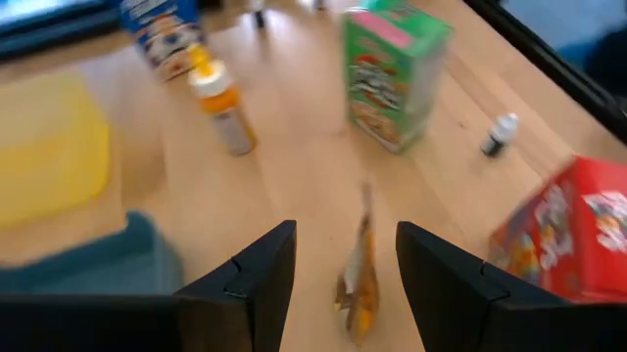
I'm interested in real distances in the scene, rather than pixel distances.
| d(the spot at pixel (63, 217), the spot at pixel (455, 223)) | 37.1 centimeters |
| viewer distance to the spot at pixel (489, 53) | 37.2 centimeters |
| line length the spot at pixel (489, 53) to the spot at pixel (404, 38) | 22.2 centimeters |
